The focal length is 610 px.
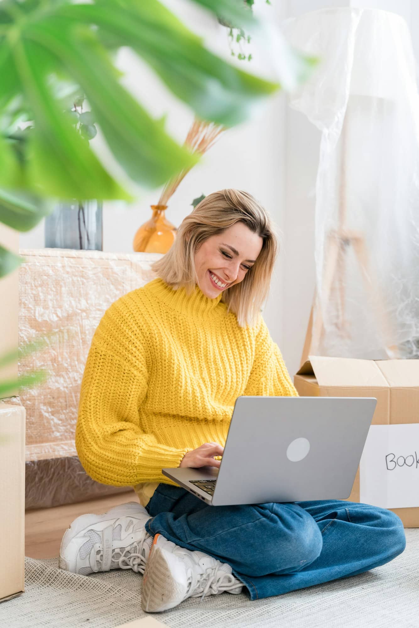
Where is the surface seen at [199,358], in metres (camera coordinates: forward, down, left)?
(1.25, 0.09, 0.02)

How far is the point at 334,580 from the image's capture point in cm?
114

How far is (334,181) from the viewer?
178cm

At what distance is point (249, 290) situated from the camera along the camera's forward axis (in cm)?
132

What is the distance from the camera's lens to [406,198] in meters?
1.74

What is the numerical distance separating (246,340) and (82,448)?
16.3 inches

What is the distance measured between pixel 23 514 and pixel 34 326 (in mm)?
510

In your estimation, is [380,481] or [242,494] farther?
[380,481]

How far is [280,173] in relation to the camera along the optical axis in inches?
91.0

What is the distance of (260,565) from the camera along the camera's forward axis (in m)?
1.03

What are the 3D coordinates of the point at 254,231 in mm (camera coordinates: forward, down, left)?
(1242, -168, -92)

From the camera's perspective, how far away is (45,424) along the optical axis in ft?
4.62

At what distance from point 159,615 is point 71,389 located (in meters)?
0.62

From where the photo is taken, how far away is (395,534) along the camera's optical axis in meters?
1.15

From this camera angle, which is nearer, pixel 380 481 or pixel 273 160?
pixel 380 481

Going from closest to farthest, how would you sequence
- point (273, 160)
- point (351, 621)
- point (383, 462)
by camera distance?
point (351, 621), point (383, 462), point (273, 160)

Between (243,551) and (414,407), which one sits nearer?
(243,551)

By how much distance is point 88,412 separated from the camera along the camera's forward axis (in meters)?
1.14

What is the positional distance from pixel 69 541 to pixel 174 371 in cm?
36

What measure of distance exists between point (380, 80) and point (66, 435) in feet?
4.16

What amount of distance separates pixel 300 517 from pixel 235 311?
1.48ft

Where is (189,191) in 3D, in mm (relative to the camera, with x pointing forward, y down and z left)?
(2051, -411, 68)

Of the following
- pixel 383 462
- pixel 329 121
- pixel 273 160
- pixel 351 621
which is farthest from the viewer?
pixel 273 160
